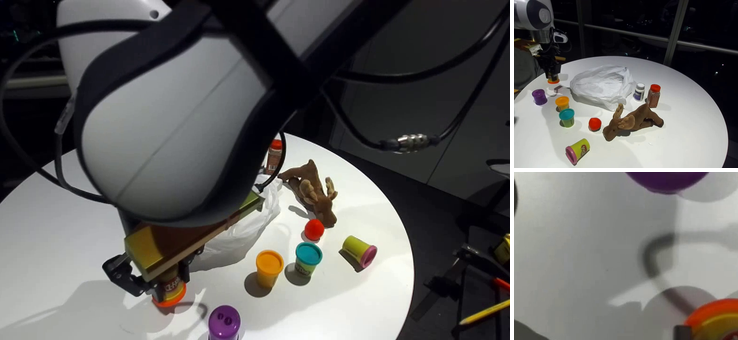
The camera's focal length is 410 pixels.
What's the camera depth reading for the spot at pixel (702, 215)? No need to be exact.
approximately 23 centimetres

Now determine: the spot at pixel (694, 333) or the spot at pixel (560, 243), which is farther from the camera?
the spot at pixel (560, 243)

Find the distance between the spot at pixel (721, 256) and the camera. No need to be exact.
approximately 23 centimetres

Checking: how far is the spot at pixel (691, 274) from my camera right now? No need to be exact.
approximately 23 centimetres

